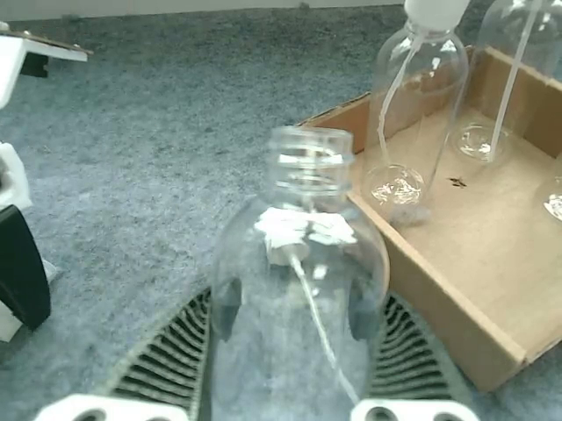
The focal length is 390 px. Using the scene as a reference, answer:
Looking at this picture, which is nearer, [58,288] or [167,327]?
[167,327]

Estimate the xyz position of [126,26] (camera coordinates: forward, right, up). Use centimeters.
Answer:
(42.3, -17.5, 19.6)

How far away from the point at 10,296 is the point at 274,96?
232 millimetres

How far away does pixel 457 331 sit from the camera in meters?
0.168

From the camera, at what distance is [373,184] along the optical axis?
22.9 centimetres

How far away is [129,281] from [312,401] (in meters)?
0.165

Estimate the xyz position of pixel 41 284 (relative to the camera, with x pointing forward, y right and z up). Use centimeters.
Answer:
(18.7, -11.8, -3.5)

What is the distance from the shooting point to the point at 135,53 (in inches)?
15.22

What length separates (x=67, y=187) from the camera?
0.277 meters

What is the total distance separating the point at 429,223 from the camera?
23.7cm

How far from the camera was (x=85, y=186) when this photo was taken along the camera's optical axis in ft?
0.908

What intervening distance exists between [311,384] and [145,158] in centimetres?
24.1

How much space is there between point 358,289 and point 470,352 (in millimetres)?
99

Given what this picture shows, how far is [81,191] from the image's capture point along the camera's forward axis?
0.898 ft

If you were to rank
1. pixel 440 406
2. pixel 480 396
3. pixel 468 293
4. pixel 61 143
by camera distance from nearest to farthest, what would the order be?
1. pixel 440 406
2. pixel 480 396
3. pixel 468 293
4. pixel 61 143

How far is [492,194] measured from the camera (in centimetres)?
24.7

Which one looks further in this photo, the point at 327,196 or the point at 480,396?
the point at 480,396

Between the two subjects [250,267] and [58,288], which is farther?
[58,288]

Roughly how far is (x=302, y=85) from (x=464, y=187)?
15.9 centimetres

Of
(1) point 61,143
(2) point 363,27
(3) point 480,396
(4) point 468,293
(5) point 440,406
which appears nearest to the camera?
(5) point 440,406

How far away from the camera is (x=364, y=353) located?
97 mm

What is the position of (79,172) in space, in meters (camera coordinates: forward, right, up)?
(0.287, -0.153, 0.028)

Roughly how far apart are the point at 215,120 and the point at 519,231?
22.5 centimetres
